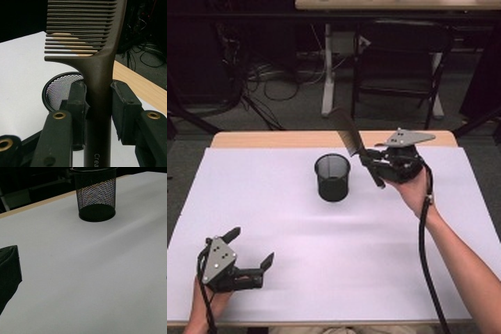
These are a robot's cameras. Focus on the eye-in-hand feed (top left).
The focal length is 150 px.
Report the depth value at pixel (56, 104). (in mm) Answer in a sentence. Along the camera's viewing axis, pixel (56, 104) is 232 mm out.
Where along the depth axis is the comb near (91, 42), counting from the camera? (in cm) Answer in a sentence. From the viewpoint of this photo, the comb near (91, 42) is 8.3 cm away.
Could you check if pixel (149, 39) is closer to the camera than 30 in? No.
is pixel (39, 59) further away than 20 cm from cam Yes.
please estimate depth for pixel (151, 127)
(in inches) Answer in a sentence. Looking through the camera, pixel (151, 127) is about 2.3 in away.
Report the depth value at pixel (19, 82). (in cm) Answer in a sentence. Relative to the camera, pixel (19, 82) sits at a depth of 36.6 cm.
